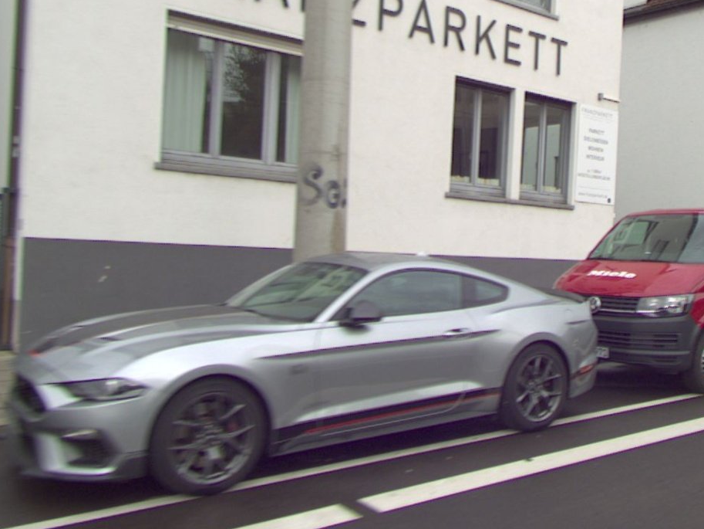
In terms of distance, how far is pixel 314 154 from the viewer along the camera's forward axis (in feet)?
26.5

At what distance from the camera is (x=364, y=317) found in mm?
5137

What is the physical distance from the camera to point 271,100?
34.2 ft

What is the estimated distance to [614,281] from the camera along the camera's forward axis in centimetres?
775

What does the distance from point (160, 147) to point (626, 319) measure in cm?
580

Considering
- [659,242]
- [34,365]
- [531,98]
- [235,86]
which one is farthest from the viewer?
[235,86]

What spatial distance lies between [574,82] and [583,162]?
1386 mm

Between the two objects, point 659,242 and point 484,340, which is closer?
point 484,340

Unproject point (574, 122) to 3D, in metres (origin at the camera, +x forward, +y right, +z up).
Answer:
(13.47, 4.04, 2.48)

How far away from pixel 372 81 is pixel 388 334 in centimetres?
654

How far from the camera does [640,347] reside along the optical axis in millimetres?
7354

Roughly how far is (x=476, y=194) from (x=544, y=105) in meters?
2.32

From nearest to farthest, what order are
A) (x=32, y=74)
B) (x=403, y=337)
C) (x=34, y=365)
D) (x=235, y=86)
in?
(x=34, y=365)
(x=403, y=337)
(x=32, y=74)
(x=235, y=86)

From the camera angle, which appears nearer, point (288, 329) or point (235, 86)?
point (288, 329)

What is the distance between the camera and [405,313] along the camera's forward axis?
17.9 ft

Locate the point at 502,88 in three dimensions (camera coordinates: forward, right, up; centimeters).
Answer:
(1256, 254, 283)

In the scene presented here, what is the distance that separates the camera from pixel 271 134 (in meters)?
10.4

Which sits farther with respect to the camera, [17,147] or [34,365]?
[17,147]

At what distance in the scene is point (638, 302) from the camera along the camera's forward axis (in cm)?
752

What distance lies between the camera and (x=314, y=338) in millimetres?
5034

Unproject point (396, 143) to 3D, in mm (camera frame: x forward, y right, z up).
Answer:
(11392, 696, 1745)

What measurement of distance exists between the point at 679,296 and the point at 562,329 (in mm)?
1950

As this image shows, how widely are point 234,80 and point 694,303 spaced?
9.47 m
